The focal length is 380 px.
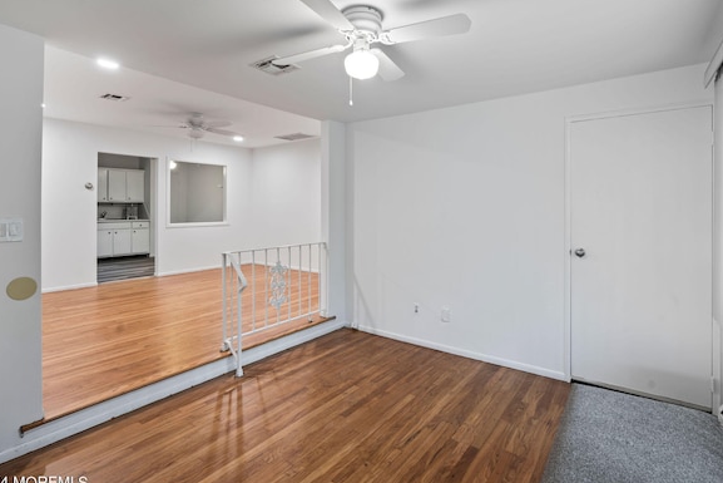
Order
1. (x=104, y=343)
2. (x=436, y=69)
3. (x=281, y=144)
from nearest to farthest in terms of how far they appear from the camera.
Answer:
1. (x=436, y=69)
2. (x=104, y=343)
3. (x=281, y=144)

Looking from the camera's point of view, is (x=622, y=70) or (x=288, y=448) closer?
(x=288, y=448)

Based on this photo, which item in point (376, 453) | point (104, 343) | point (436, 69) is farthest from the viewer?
point (104, 343)

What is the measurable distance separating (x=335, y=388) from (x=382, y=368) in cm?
54

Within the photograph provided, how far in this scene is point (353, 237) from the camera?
4403 millimetres

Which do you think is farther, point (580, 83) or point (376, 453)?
point (580, 83)

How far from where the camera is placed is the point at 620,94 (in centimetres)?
280

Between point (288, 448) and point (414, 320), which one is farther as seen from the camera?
point (414, 320)

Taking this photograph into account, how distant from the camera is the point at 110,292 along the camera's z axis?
5547 millimetres

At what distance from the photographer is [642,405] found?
264 cm

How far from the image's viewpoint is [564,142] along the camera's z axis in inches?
119

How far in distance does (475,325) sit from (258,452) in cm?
217

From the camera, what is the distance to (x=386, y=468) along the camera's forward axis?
2058 mm

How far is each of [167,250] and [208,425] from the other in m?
5.20

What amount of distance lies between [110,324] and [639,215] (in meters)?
5.00

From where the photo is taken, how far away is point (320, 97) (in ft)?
11.0

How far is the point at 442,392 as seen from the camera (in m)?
2.92

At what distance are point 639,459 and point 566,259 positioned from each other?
1.43 meters

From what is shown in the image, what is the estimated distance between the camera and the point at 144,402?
2677 millimetres

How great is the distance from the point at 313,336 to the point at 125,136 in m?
4.74

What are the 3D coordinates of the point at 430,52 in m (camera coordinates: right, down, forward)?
(0.43, -1.17, 2.37)

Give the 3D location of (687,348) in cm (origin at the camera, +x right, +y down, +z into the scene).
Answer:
(225, 74, 265)

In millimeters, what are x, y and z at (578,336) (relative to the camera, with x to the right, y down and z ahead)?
(1727, 758, 3055)
